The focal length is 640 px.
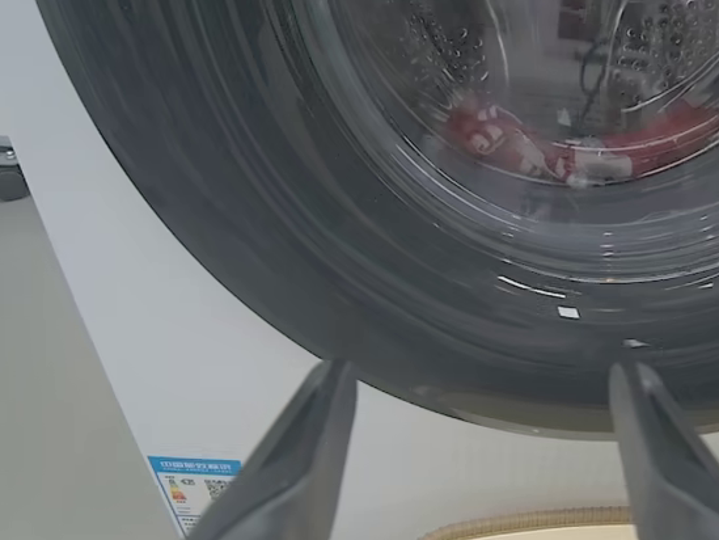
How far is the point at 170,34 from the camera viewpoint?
274 millimetres

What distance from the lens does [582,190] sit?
36.2cm

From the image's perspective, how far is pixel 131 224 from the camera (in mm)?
351

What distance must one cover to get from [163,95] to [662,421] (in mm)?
249

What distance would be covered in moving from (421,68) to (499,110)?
0.055 meters

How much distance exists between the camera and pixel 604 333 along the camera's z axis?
0.311 metres

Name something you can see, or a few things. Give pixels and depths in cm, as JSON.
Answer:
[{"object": "clothes", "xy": [654, 134], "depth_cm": 35.0}]

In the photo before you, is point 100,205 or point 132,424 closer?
point 100,205

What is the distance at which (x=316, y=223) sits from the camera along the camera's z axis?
0.314 metres

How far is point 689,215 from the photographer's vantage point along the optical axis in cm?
31.1

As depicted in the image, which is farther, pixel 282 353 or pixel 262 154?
pixel 282 353

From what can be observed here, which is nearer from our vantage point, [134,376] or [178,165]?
[178,165]

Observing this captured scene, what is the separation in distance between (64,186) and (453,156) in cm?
19.5

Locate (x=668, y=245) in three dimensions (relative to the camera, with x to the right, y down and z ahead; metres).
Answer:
(0.162, -0.012, 0.316)

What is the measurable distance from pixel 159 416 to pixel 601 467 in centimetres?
29.0

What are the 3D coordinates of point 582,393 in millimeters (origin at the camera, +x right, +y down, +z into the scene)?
(116, 66, 321)

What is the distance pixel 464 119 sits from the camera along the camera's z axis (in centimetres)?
37.1

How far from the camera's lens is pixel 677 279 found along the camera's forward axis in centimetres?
30.5
